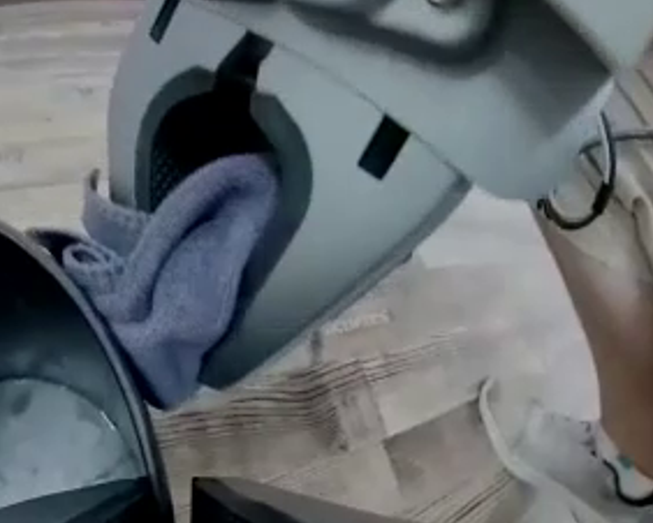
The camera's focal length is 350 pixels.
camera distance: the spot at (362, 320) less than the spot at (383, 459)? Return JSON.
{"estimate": false}
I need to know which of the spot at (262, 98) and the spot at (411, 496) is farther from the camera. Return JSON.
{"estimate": "spot at (411, 496)"}
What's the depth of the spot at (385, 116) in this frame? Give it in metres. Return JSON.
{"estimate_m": 0.093}
